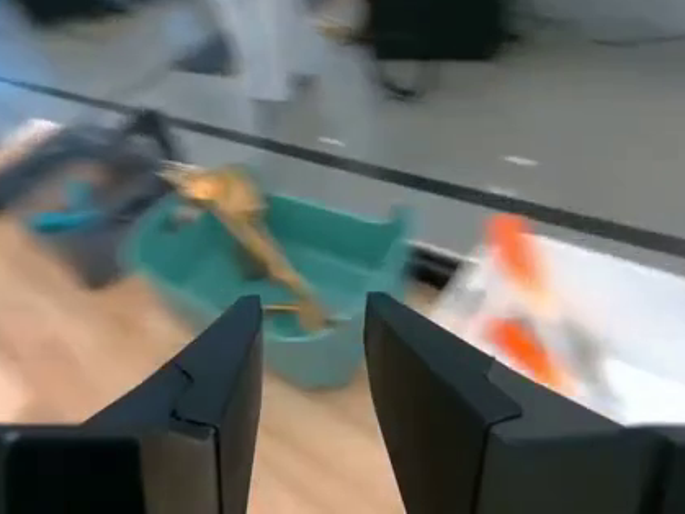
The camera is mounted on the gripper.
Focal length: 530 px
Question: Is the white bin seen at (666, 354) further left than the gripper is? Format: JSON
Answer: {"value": false}

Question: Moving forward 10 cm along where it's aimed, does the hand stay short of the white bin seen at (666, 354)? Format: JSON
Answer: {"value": true}

